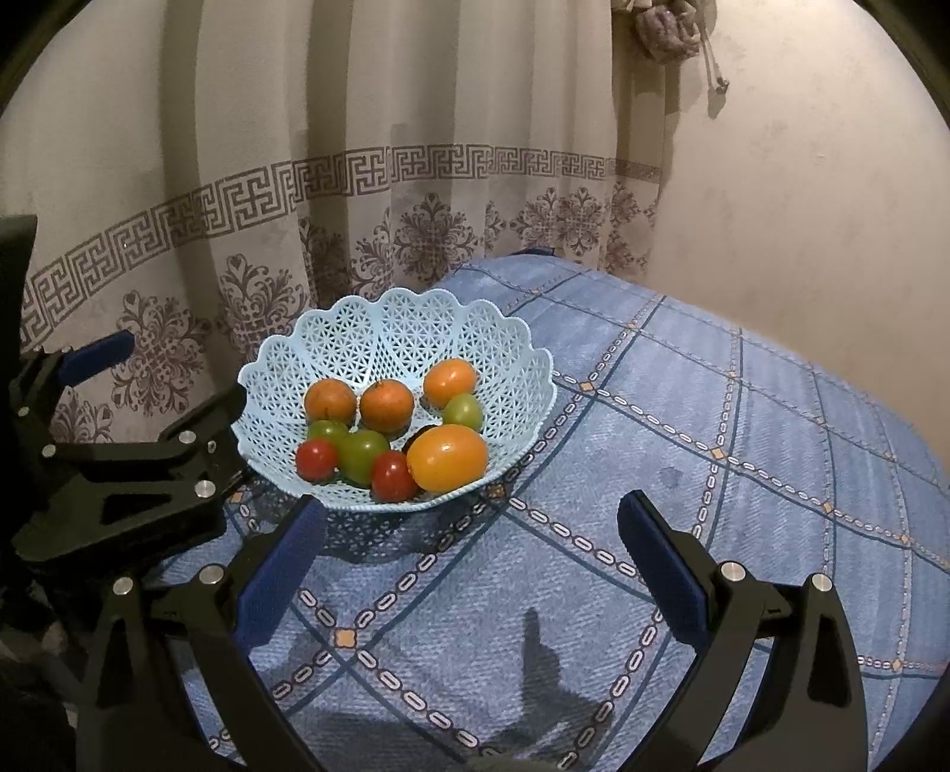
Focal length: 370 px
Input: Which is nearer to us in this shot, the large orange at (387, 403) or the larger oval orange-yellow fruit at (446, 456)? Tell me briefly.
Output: The closer one is the larger oval orange-yellow fruit.
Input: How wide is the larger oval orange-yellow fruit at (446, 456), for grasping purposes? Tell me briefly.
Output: Close to 41 mm.
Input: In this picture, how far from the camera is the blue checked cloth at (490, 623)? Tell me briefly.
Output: Somewhere near 160 mm.
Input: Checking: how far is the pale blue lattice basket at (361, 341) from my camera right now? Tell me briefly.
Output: Maybe 309 mm.
